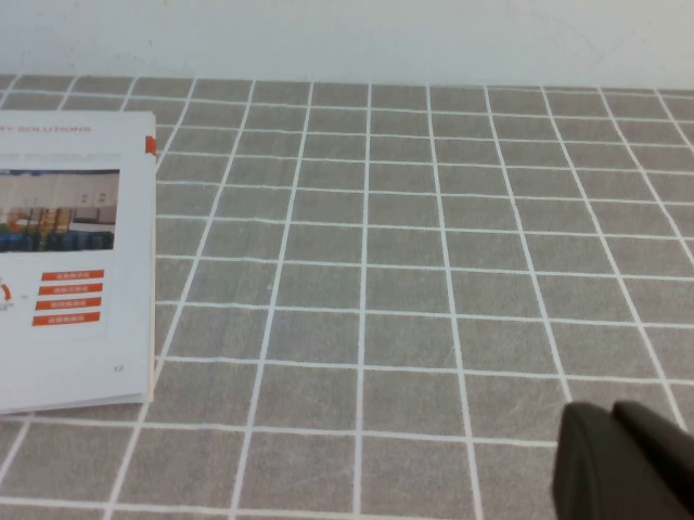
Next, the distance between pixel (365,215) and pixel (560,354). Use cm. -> Somewhere around 15.1 cm.
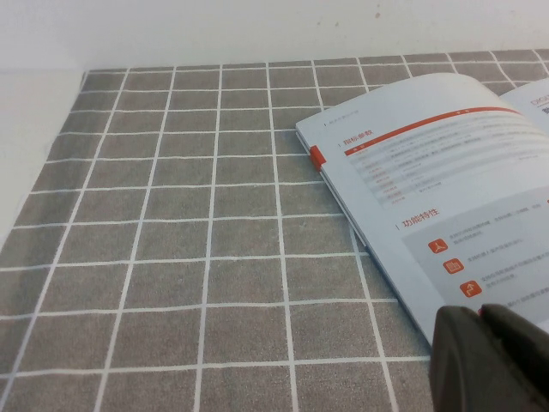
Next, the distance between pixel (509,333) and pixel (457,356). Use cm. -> Somewhere around 1.3 cm.
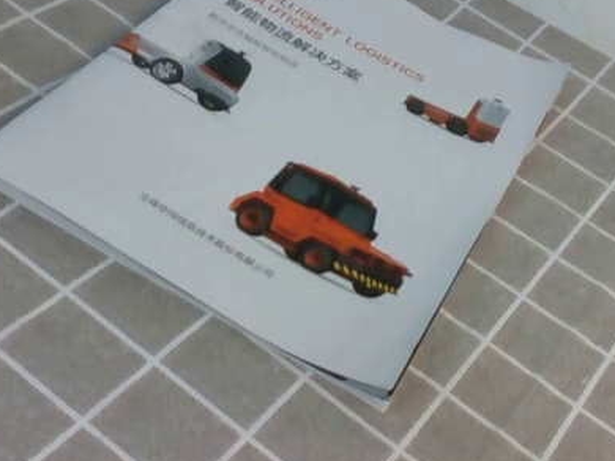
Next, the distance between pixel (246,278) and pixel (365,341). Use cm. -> Somewhere around 5.9 cm.
